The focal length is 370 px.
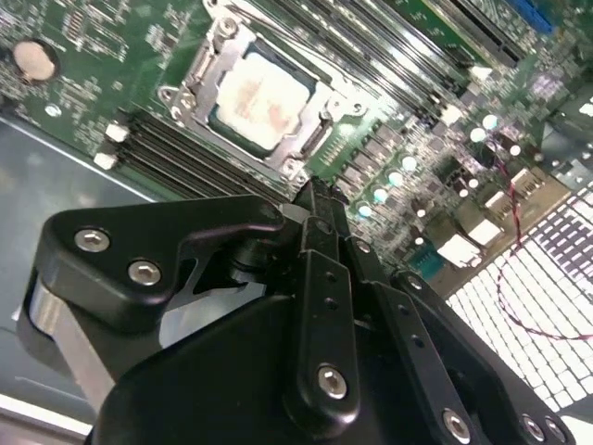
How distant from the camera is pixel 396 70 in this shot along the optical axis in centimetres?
19.8

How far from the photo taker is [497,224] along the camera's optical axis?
0.221m

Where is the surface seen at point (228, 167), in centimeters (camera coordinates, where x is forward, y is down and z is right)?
(23.0, -3.3, -4.1)

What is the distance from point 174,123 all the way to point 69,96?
6.2cm

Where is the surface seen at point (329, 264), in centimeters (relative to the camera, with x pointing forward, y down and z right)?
(9.7, 1.2, 0.9)

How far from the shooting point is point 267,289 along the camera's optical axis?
0.111 m

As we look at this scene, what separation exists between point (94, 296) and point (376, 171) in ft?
0.631

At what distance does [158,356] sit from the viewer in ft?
0.201

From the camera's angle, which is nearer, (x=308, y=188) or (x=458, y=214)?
(x=308, y=188)

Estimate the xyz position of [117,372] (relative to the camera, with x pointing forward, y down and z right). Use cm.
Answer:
(6.1, 2.5, -3.0)

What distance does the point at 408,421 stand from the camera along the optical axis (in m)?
0.067

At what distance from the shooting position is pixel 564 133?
208 mm

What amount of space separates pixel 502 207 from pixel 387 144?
0.268ft

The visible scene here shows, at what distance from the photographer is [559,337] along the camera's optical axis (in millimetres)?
165

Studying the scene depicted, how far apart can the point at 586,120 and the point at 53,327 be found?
0.802ft

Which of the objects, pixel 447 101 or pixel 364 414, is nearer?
pixel 364 414

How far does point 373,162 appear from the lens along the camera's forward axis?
22.7 cm

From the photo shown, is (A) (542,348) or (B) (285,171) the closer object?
(A) (542,348)

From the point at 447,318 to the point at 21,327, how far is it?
0.105 metres

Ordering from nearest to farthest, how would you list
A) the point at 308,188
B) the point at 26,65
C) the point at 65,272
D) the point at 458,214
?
1. the point at 65,272
2. the point at 308,188
3. the point at 26,65
4. the point at 458,214

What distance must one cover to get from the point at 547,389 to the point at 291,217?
0.141 metres

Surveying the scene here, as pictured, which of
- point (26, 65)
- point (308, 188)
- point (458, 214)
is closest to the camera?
point (308, 188)

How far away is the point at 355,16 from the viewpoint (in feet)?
0.605
